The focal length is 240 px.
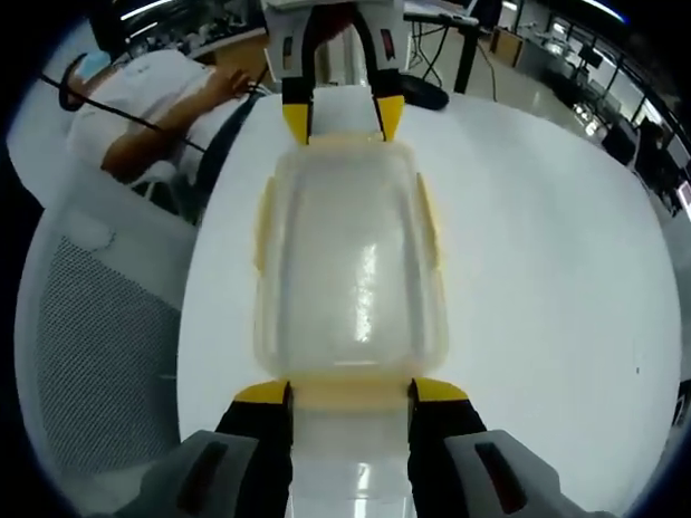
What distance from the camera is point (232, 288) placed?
0.189 meters

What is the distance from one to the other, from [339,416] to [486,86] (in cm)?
229.4

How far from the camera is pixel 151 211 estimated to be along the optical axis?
7.03 inches

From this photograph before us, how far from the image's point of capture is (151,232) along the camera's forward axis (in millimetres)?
179

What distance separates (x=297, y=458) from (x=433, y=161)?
313mm

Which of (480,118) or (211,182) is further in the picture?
(211,182)

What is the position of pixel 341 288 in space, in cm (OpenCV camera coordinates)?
(-0.3, 2.0, 16.0)

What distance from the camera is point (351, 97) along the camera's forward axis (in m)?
0.300

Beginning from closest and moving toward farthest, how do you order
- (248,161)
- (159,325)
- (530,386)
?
(530,386), (159,325), (248,161)

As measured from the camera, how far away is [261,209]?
211 millimetres

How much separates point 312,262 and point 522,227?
0.216 metres

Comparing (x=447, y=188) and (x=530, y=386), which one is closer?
(x=530, y=386)

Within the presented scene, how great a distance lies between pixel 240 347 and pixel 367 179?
0.180 meters

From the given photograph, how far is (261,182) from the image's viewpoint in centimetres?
23.6

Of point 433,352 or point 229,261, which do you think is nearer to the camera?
point 433,352

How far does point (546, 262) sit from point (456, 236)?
0.369 feet

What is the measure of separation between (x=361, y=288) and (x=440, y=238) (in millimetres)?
90

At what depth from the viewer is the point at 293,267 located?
169 mm

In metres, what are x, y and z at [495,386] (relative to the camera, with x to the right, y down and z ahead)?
(0.121, 0.102, 0.141)

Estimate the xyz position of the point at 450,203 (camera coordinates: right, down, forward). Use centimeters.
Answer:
(10.2, -5.5, 21.0)

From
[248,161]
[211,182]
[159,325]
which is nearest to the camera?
[159,325]

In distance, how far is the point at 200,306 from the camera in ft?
0.605

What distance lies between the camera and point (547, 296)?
166mm
